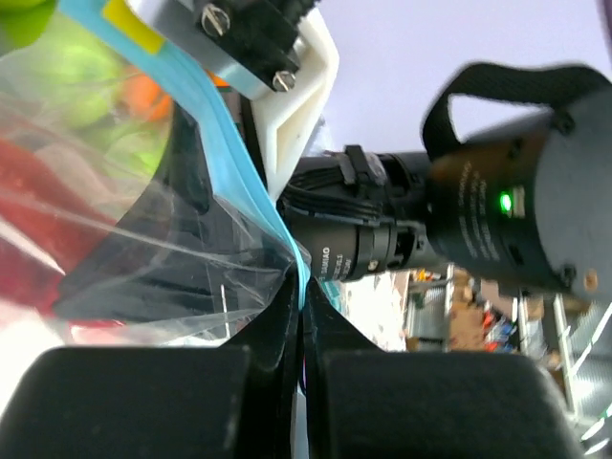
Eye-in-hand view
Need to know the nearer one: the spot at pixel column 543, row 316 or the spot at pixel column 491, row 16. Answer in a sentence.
Weighing the spot at pixel column 543, row 316 against the spot at pixel column 491, row 16 for camera distance, the nearer is the spot at pixel column 491, row 16.

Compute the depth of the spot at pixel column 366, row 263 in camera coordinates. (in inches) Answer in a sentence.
The distance between the lens and the spot at pixel column 366, row 263 is 6.1 inches.

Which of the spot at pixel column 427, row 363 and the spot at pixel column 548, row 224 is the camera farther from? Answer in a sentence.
Of the two, the spot at pixel column 427, row 363 and the spot at pixel column 548, row 224, the farther is the spot at pixel column 548, row 224.

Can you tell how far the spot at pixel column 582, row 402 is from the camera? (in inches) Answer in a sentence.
The spot at pixel column 582, row 402 is at a depth of 122.3 inches.

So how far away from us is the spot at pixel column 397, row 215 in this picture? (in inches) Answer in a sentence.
Measured from the camera, the spot at pixel column 397, row 215 is 6.0 inches away.

